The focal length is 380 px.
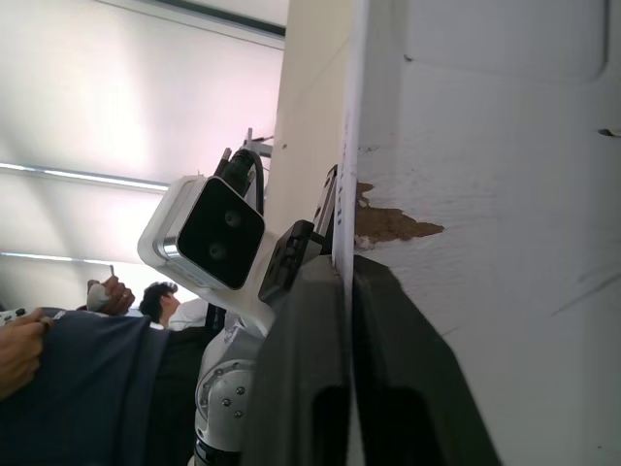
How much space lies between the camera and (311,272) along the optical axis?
0.08 m

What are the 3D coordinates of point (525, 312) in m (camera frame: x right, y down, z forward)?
(0.071, 0.026, 0.122)

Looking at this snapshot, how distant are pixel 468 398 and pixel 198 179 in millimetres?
145

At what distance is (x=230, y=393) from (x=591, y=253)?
8.54 inches

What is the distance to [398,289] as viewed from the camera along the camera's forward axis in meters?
0.07

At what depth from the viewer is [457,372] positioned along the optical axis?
0.207 ft

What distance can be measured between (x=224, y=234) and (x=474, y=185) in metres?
0.10

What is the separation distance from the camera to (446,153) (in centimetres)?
12.8

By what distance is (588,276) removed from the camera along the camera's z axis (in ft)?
0.42

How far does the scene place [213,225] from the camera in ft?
0.55

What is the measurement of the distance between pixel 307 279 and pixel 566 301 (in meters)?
0.10

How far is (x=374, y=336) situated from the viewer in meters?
0.07

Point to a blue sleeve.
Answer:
[87,330]

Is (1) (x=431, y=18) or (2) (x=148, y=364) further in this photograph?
(2) (x=148, y=364)

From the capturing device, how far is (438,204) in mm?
124

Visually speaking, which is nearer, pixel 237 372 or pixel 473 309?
pixel 473 309

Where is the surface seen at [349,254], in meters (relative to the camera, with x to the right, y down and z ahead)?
(0.010, 0.005, 0.084)

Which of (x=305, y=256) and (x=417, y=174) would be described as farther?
(x=305, y=256)
